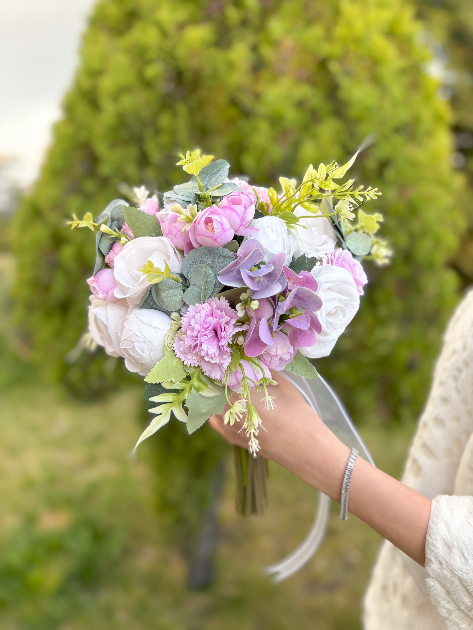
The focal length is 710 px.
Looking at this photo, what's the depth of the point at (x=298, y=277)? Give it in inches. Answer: About 22.1 in
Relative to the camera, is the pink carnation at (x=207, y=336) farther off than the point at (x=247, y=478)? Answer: Nope
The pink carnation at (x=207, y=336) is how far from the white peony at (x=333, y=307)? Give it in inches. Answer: About 4.1 in
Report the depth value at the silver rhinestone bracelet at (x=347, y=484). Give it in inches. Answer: About 24.4 in
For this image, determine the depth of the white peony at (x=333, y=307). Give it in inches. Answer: About 22.4 in
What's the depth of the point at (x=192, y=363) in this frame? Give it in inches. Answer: About 22.3 in
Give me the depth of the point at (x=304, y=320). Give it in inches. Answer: About 22.0 in
